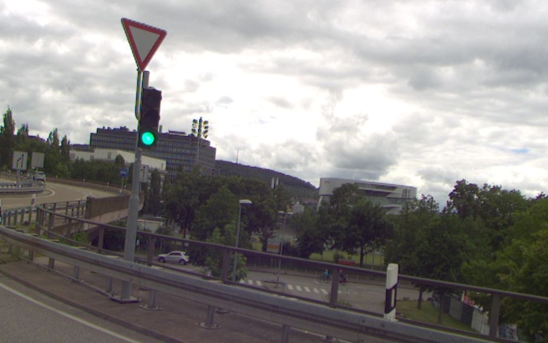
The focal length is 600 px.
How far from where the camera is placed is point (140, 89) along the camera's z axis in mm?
9741

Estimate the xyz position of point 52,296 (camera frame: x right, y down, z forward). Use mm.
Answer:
(-3569, 1926, 9418)

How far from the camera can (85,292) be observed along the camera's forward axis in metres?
9.87

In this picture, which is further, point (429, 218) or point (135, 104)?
point (429, 218)

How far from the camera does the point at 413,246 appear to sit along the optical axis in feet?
199

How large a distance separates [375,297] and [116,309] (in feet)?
208

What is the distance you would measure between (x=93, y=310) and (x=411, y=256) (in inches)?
1910

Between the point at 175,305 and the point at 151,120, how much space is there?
286 cm

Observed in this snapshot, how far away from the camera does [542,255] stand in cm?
2325

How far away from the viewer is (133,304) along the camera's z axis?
9219 mm

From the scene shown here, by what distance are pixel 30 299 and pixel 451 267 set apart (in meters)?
49.9

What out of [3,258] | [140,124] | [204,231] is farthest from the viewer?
[204,231]

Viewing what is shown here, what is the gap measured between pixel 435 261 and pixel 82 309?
154 feet

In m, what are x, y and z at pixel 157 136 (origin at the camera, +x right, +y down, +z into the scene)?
(-1.81, -0.51, 9.29)

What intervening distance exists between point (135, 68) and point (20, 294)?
395 cm

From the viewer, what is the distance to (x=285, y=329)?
8.22 m

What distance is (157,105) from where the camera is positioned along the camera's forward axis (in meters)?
9.36

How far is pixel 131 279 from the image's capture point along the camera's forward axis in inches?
348

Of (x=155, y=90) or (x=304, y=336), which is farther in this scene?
(x=155, y=90)

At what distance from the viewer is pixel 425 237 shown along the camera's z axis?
54.0 m

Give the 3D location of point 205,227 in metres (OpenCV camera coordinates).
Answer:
(-5.93, 4.56, 50.93)

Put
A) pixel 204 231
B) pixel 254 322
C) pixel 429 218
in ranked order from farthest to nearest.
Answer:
pixel 429 218 > pixel 204 231 > pixel 254 322
